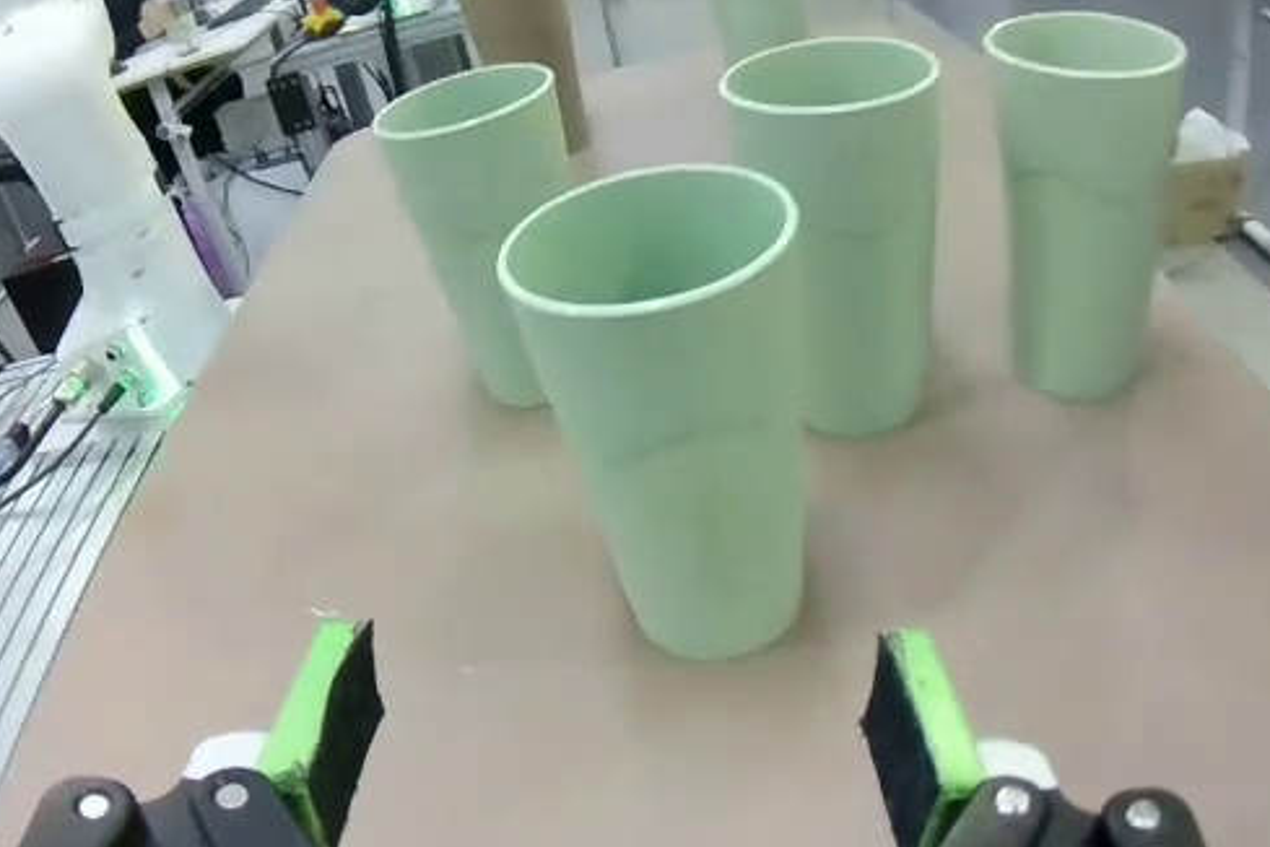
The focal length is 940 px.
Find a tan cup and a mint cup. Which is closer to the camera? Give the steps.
Tan cup: at (512, 1), depth: about 68.8 cm
Mint cup: at (668, 250), depth: about 31.2 cm
Comparison: 31.2 < 68.8
Closer to the camera: mint cup
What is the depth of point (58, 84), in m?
0.684
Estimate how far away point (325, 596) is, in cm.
40.7
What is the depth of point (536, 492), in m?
0.435
